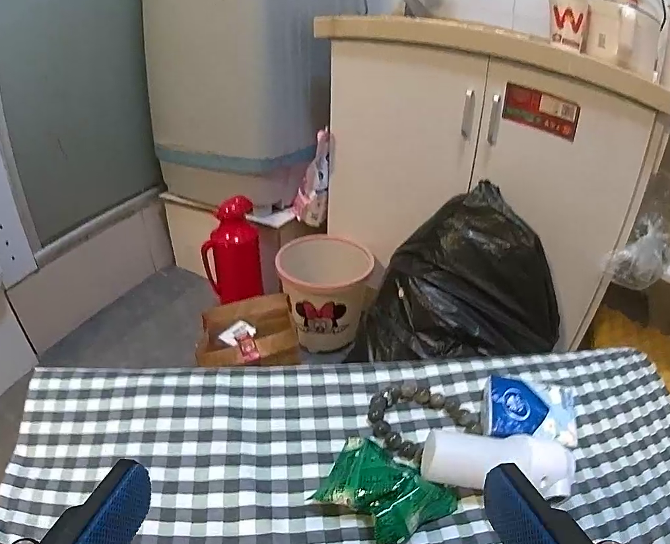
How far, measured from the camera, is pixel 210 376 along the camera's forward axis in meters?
0.286

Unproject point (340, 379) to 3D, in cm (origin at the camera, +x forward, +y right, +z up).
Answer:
(29.9, 0.5, -8.0)

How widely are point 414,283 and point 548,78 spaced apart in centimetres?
49.9

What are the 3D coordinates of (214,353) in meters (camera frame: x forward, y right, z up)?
(0.684, -0.212, -0.139)

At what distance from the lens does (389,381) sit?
300 mm

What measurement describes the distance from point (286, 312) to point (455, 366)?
507mm

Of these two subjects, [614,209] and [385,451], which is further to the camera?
[614,209]

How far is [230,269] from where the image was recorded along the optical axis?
97.1 centimetres

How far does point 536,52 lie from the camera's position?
606 mm

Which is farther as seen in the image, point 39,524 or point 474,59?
point 474,59

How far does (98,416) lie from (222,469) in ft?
0.349

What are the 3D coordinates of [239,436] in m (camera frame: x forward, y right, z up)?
(0.249, -0.064, -0.107)

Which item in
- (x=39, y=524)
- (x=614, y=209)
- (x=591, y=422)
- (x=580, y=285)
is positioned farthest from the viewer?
(x=580, y=285)

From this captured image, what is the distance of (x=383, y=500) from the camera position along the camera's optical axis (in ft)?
0.637

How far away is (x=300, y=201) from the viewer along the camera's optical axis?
1.059m

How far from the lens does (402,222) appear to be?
954 millimetres

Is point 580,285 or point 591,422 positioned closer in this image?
point 591,422

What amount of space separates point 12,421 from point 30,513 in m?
0.923

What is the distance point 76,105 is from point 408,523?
1.192m

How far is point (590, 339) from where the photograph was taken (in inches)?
36.63

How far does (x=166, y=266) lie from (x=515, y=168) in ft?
3.741

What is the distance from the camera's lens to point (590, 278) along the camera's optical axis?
74.8 centimetres

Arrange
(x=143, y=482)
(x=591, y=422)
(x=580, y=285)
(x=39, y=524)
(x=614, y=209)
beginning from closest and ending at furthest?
(x=143, y=482)
(x=39, y=524)
(x=591, y=422)
(x=614, y=209)
(x=580, y=285)
